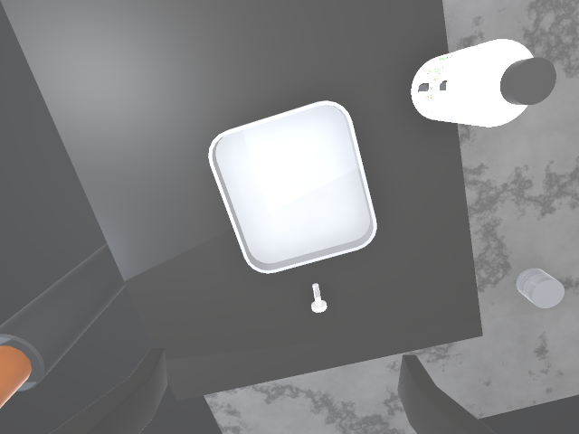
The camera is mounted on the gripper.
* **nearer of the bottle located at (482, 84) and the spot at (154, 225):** The bottle located at (482, 84).
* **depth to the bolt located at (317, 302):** 45.6 cm.
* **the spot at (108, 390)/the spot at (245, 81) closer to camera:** The spot at (245, 81).
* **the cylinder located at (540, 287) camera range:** 43.0 cm.
